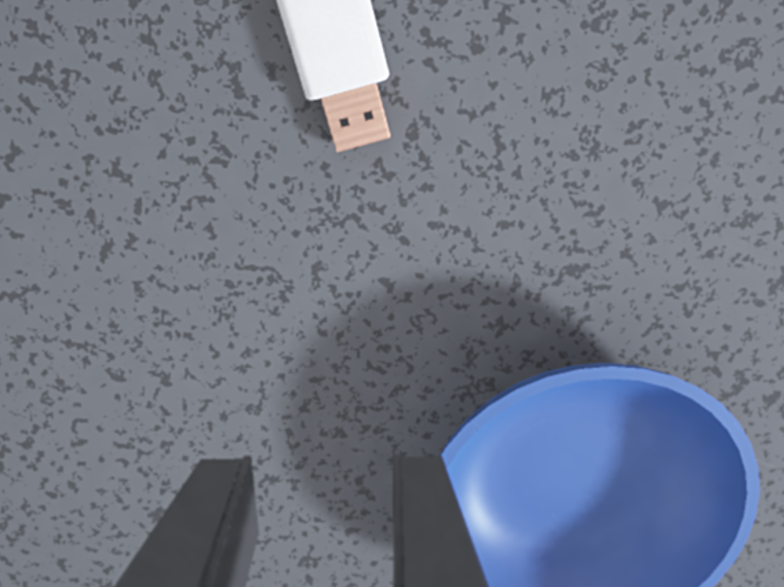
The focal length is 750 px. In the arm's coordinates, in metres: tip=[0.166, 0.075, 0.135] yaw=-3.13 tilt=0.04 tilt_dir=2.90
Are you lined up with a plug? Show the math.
Plug: pixel (336, 54)
Where the gripper would land: (336, 288)
Error right in the image ≈ 0.003 m
Error up in the image ≈ 0.053 m
Image right, in the arm's axes = (cos(yaw), sin(yaw)) = (cos(-3.13), sin(-3.13)) = (-1.000, -0.012)
Image up, in the arm's axes = (-sin(yaw), cos(yaw)) = (0.012, -1.000)
Move = error right * image right + error up * image up = 0.003 * (-1.000, -0.012) + 0.053 * (0.012, -1.000) = (-0.002, -0.053) m
Target = tip + move = (0.166, 0.075) + (-0.002, -0.053) = (0.164, 0.022) m
Distance to move = sqrt((-0.002)^2 + (-0.053)^2) = 0.053 m
Lined up (within 0.02 m)? 0.053 >= 0.02, so no
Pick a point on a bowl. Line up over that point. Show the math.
Bowl: pixel (602, 499)
Where the gripper would land: (336, 288)
Error right in the image ≈ 0.070 m
Error up in the image ≈ -0.063 m
Image right, in the arm's axes = (cos(yaw), sin(yaw)) = (cos(-3.13), sin(-3.13)) = (-1.000, -0.012)
Image up, in the arm's axes = (-sin(yaw), cos(yaw)) = (0.012, -1.000)
Move = error right * image right + error up * image up = 0.070 * (-1.000, -0.012) + (-0.063) * (0.012, -1.000) = (-0.071, 0.062) m
Target = tip + move = (0.166, 0.075) + (-0.071, 0.062) = (0.095, 0.137) m
Distance to move = sqrt((-0.071)^2 + 0.062^2) = 0.094 m
Lined up before moving (within 0.02 m)? 0.094 >= 0.02, so no
